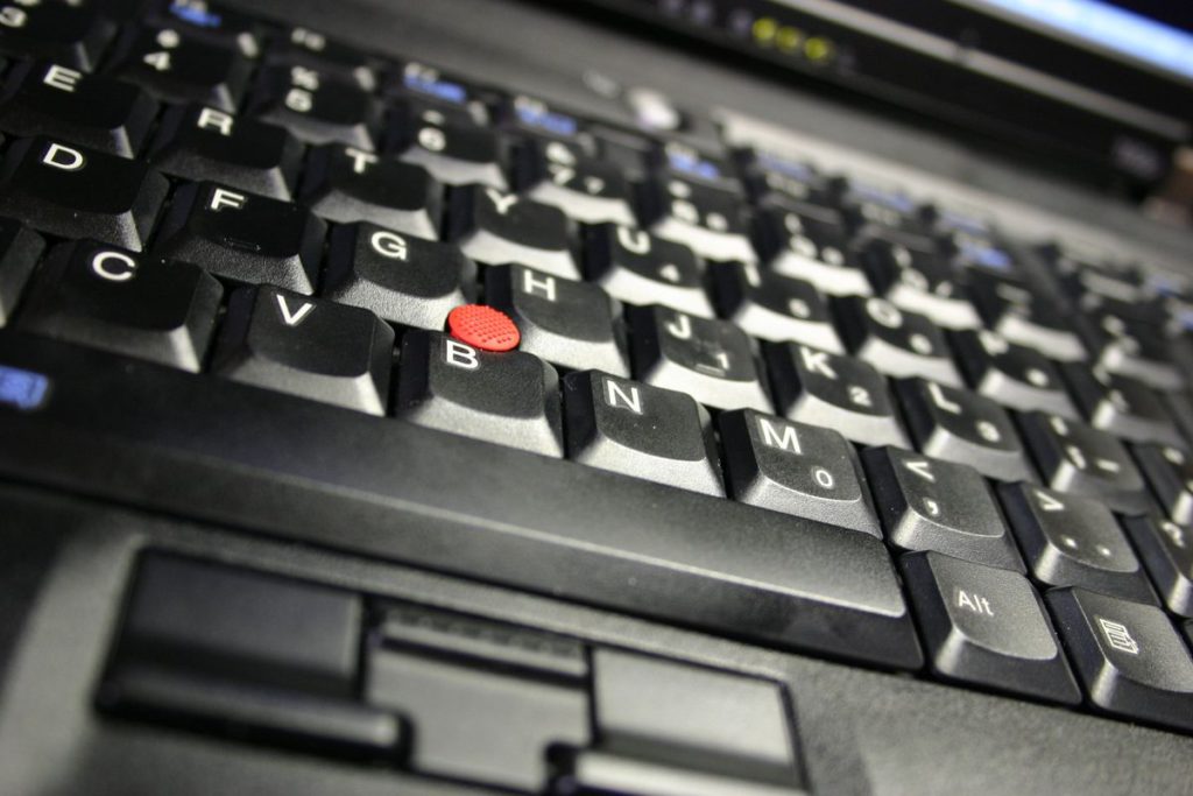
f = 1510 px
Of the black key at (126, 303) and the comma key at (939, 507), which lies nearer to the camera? the black key
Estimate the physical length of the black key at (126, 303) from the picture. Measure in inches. 0.6 inches
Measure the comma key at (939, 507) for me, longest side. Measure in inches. 0.8 inches
